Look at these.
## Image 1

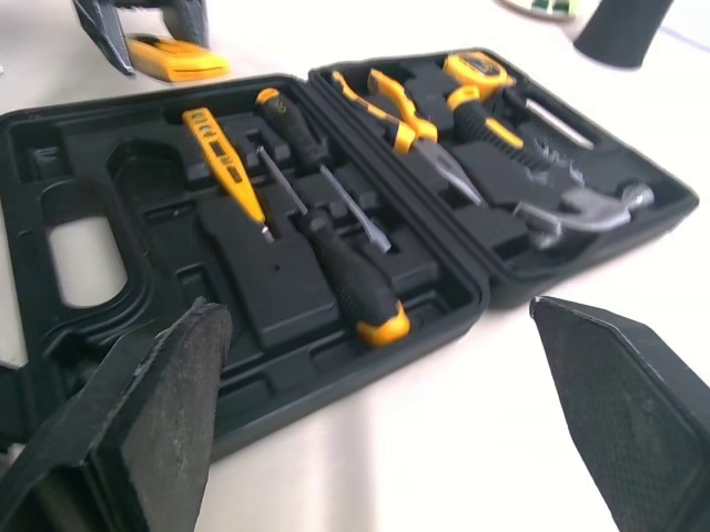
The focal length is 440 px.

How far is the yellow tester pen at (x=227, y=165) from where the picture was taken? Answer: roughly 255 mm
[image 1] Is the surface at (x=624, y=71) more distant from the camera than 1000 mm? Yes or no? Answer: no
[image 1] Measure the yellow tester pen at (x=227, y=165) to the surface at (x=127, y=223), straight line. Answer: roughly 69 mm
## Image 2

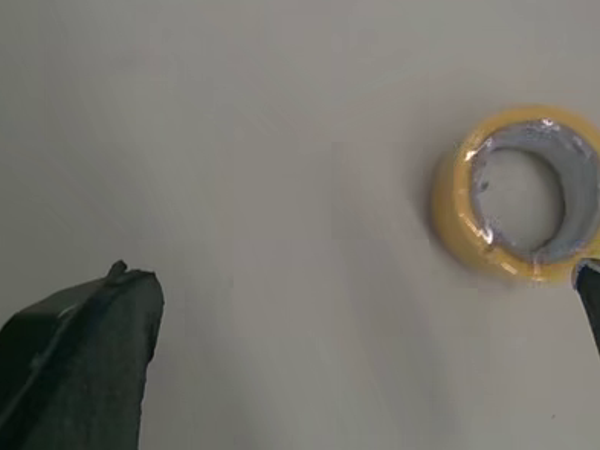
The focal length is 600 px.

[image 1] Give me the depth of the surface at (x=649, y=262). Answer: roughly 276 mm
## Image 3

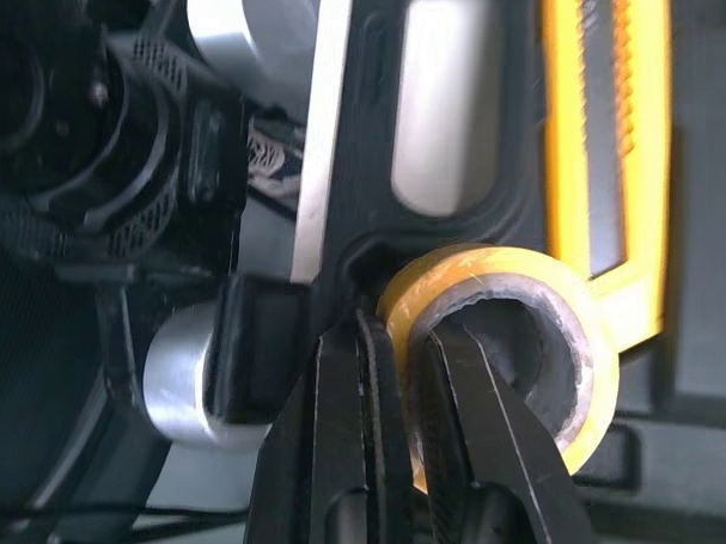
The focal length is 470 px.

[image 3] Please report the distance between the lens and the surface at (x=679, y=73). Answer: roughly 113 mm
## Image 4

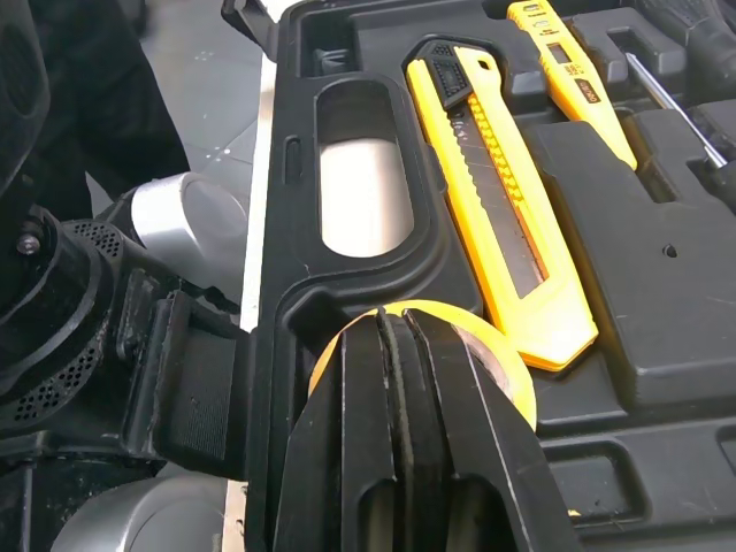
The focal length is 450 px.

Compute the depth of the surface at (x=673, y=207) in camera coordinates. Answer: roughly 116 mm
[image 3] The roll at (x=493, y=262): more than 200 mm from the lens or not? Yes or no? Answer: no
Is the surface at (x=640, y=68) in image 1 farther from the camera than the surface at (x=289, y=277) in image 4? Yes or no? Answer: yes
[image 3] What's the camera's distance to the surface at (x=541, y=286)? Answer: roughly 88 mm
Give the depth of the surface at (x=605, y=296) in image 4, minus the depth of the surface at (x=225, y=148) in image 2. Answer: -45 mm
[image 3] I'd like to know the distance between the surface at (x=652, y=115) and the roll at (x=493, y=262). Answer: roughly 60 mm
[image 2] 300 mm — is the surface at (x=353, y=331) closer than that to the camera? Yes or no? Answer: yes
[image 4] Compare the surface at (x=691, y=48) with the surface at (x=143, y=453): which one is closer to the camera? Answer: the surface at (x=143, y=453)
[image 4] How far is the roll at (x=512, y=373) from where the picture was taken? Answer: roughly 86 mm
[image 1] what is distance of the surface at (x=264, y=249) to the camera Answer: roughly 213 mm
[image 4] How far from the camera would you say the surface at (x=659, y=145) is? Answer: roughly 132 mm
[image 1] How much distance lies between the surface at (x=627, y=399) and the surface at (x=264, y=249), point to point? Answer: roughly 172 mm
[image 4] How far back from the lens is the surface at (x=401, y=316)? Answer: roughly 91 mm
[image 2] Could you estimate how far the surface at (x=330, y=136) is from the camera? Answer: roughly 155 mm
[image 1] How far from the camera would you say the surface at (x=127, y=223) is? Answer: roughly 210 mm
